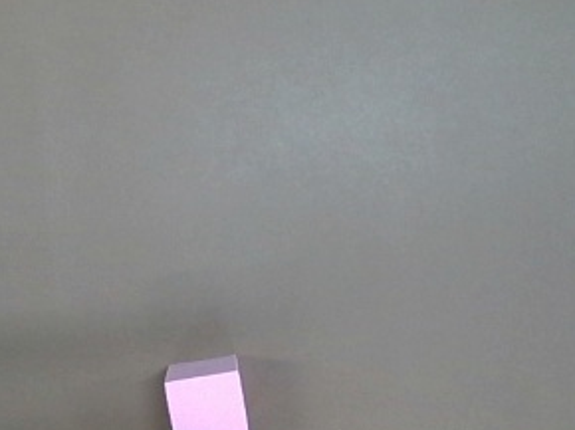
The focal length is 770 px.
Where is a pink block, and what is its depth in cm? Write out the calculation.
Location: (207, 407)
Edges: (167, 411), (245, 398)
Size in the image = sqrt((245 - 167)^2 + (411 - 398)^2) = 79 px
Actual size: about 6.3 cm
Depth = focal length * actual size / size in the image = 770 * 6.3 / 79 = 61.4 cm
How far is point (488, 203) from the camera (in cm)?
64.5
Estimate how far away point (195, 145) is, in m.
0.644
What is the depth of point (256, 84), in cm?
63.6
